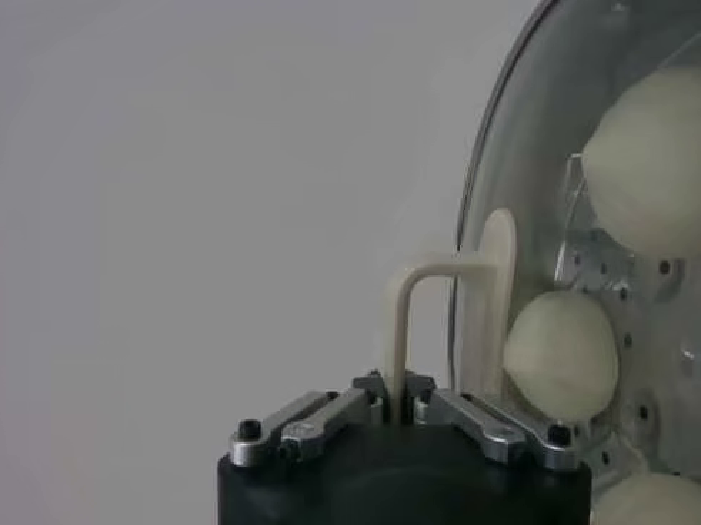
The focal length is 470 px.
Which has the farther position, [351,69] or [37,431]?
[37,431]

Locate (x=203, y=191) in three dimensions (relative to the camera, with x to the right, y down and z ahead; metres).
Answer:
(-0.143, -0.069, 0.465)

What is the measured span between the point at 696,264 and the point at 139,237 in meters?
0.450

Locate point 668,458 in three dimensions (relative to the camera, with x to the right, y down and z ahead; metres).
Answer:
(0.148, 0.091, 0.208)

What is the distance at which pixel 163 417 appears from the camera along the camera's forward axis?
497 mm

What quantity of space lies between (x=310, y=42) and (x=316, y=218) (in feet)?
0.553

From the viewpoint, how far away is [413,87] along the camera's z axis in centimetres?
45.9

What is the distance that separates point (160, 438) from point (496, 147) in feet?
1.467

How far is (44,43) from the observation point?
44.4 centimetres

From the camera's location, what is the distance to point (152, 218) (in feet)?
1.530

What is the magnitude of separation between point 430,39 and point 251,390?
1.304 ft

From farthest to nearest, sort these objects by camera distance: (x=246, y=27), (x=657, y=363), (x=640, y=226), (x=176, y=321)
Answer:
(x=176, y=321) → (x=246, y=27) → (x=657, y=363) → (x=640, y=226)

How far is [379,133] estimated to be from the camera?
1.522 ft

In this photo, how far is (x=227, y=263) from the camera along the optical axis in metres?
0.475

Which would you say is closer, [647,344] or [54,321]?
[647,344]

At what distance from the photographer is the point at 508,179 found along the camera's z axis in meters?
0.270

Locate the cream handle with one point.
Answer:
[399, 323]

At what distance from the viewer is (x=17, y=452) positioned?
0.498 metres
